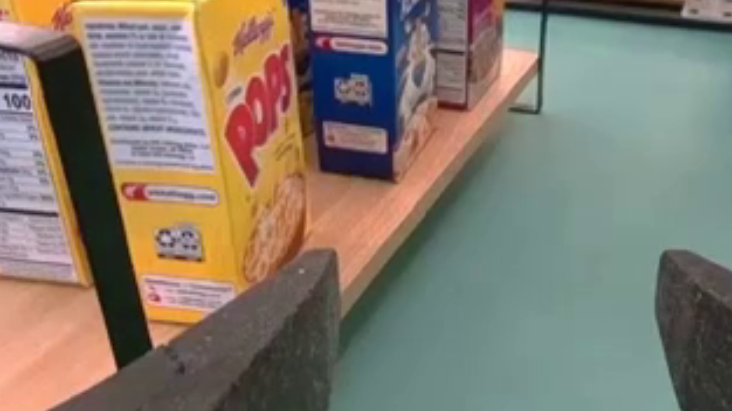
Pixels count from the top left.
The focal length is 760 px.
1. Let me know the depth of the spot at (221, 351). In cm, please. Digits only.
7.5
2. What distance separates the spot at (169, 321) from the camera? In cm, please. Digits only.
28.7
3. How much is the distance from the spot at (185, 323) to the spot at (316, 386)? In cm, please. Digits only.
20.0
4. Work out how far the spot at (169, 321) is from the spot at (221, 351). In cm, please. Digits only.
22.1
